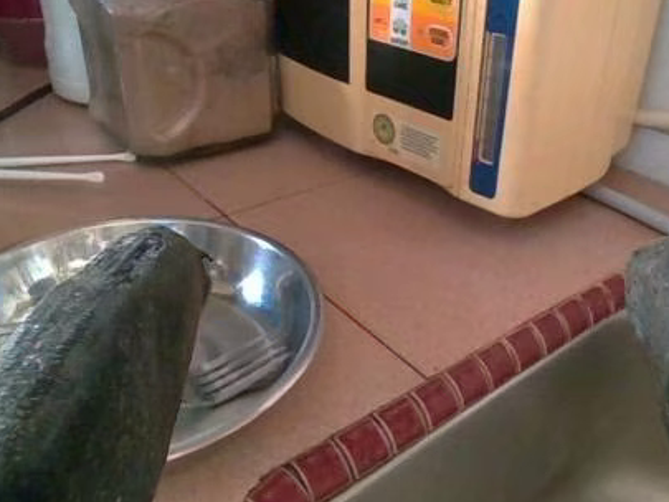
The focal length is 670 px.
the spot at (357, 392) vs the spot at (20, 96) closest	the spot at (357, 392)
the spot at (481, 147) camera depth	35.0 centimeters
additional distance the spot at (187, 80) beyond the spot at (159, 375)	35.2 centimeters
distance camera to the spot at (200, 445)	21.4 centimeters
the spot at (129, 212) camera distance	40.6 centimeters
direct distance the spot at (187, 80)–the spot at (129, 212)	9.6 centimeters
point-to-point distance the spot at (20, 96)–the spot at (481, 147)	42.6 centimeters
